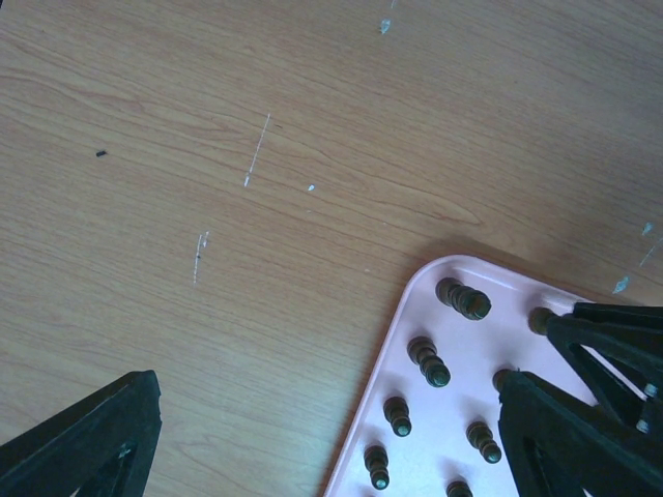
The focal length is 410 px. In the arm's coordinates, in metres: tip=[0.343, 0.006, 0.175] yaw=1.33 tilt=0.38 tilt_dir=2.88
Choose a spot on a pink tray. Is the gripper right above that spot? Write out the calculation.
Pink tray: pixel (436, 456)
Spot straight below the gripper: (328, 291)
Error right in the picture: about 0.070 m
Error up in the picture: about -0.107 m
Picture right, in the arm's axes = (cos(yaw), sin(yaw)) = (cos(1.33), sin(1.33)) = (0.238, 0.971)
Picture up, in the arm's axes = (-sin(yaw), cos(yaw)) = (-0.971, 0.238)
Move = error right * picture right + error up * picture up = 0.070 * (0.238, 0.971) + (-0.107) * (-0.971, 0.238) = (0.121, 0.043) m
Target = tip + move = (0.343, 0.006) + (0.121, 0.043) = (0.464, 0.049) m
Distance to move = sqrt(0.121^2 + 0.043^2) = 0.128 m
Lined up (within 0.02 m)? 0.128 >= 0.02, so no
